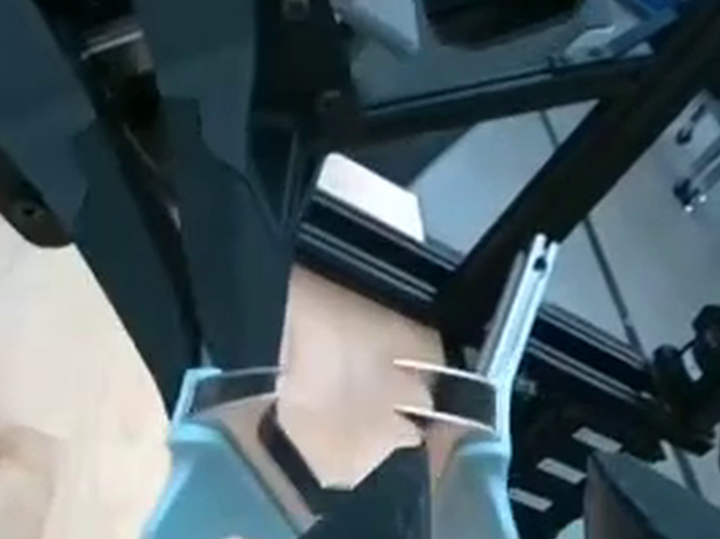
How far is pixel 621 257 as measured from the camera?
11.444 feet

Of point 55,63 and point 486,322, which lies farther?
point 486,322

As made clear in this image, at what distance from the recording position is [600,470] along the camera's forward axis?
0.320 feet

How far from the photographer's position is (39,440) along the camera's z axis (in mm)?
374

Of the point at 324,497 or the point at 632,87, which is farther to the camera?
the point at 632,87

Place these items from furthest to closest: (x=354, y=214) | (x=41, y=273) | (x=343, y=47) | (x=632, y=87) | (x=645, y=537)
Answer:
(x=354, y=214) > (x=632, y=87) > (x=41, y=273) > (x=343, y=47) > (x=645, y=537)

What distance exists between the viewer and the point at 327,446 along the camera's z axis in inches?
18.63

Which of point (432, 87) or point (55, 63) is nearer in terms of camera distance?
point (55, 63)

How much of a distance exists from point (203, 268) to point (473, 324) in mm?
499

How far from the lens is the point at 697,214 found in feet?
15.089

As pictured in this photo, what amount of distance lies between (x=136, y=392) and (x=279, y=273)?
30.0cm

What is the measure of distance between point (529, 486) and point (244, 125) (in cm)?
62.4

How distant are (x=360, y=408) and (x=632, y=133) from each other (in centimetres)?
23.5

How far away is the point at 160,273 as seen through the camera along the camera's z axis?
5.29 inches

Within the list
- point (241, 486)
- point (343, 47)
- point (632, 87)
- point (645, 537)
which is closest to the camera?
point (645, 537)

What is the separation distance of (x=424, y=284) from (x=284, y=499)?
505 millimetres

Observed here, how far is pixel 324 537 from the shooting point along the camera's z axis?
7.9 centimetres

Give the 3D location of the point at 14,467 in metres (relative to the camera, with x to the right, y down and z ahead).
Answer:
(-0.139, 0.081, 0.358)

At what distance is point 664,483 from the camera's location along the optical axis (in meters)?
0.091

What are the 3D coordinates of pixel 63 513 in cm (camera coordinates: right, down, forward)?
(-11.9, 9.9, 35.5)

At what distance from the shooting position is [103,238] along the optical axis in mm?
138

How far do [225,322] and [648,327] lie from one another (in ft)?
10.534

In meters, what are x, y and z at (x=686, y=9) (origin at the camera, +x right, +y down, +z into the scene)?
(0.186, -0.148, 0.493)
